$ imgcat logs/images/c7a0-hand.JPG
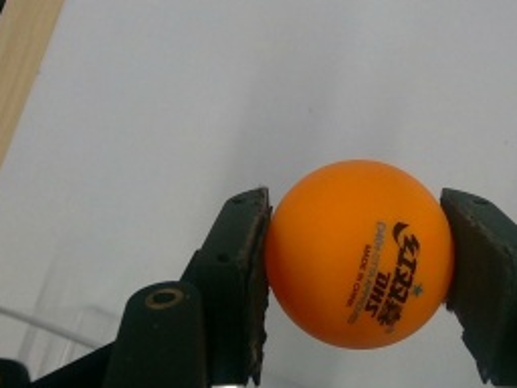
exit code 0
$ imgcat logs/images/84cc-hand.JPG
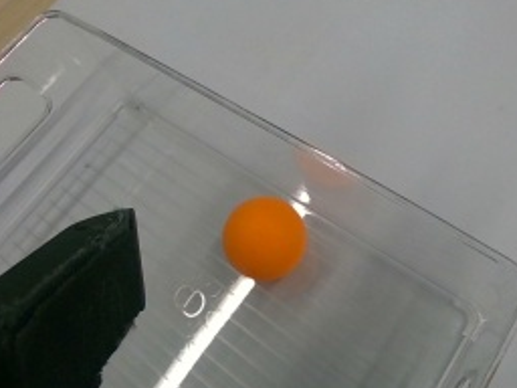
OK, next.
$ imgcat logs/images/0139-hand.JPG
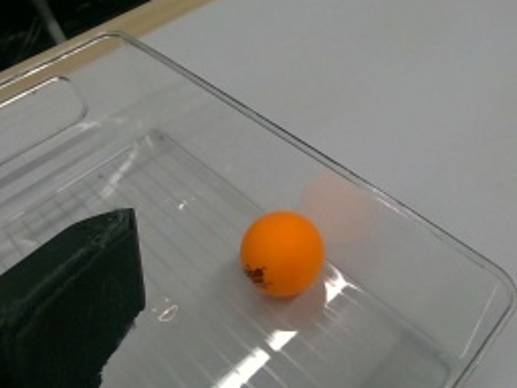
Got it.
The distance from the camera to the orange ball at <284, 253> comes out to 201 millimeters.
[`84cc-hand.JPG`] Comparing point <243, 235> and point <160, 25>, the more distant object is point <160, 25>.
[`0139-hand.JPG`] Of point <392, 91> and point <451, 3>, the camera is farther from point <451, 3>.
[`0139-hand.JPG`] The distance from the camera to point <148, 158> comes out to 310 millimeters.
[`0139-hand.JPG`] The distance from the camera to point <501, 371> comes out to 184 millimeters.
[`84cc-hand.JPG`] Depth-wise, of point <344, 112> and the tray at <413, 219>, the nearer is the tray at <413, 219>.
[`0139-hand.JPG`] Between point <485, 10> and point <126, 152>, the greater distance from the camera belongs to point <485, 10>.
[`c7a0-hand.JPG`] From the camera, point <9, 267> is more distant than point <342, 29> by 63 millimeters.
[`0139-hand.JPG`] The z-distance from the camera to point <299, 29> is 395 millimeters.
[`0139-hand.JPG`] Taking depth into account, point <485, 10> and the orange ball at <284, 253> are 325 millimeters apart.
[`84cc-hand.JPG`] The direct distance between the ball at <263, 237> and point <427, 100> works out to 132 millimeters.
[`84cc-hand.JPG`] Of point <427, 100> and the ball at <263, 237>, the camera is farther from point <427, 100>.
